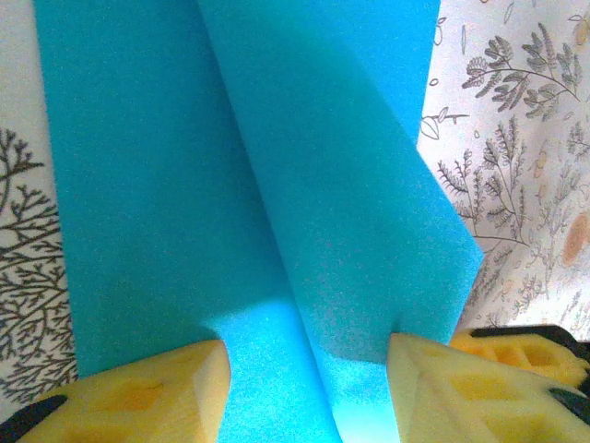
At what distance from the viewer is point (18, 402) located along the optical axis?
0.222 feet

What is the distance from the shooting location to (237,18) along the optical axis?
0.07 meters

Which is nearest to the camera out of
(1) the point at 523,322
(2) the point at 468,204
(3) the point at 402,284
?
(3) the point at 402,284

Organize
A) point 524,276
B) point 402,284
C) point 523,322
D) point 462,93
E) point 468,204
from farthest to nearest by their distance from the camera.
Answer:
1. point 523,322
2. point 524,276
3. point 468,204
4. point 462,93
5. point 402,284

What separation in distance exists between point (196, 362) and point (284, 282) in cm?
2.9

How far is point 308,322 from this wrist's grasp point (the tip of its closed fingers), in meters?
0.01

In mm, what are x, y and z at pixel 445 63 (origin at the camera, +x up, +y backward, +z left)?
(51, -115, -48)

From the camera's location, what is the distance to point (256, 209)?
8.5 cm

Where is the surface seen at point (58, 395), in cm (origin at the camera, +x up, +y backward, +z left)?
(-3.2, -6.5, 4.4)

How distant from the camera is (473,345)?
142 mm

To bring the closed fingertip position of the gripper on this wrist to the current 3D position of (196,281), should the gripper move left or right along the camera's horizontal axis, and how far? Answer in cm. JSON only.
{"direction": "left", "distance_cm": 2.5}

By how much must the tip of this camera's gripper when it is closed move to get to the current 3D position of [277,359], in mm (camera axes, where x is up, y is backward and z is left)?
(-4, -6, 8)

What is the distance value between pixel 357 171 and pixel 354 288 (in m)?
0.03

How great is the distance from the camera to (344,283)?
0.324 ft

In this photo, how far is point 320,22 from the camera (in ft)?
0.26

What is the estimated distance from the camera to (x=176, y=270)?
0.255 ft

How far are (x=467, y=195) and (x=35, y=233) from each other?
5.61 inches

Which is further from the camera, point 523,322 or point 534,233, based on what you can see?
point 523,322

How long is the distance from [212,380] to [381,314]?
5.0 centimetres

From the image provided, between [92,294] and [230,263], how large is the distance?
0.094 ft

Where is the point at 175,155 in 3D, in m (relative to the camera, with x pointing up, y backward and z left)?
(0.013, -0.072, 0.025)

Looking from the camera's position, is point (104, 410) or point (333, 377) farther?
point (333, 377)

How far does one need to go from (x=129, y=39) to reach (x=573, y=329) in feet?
1.31

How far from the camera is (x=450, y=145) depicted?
129 millimetres

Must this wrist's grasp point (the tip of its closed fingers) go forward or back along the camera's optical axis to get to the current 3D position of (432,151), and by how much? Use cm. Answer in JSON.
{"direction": "forward", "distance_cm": 3.0}

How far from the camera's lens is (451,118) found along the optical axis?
12.5 cm

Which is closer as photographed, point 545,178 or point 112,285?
point 112,285
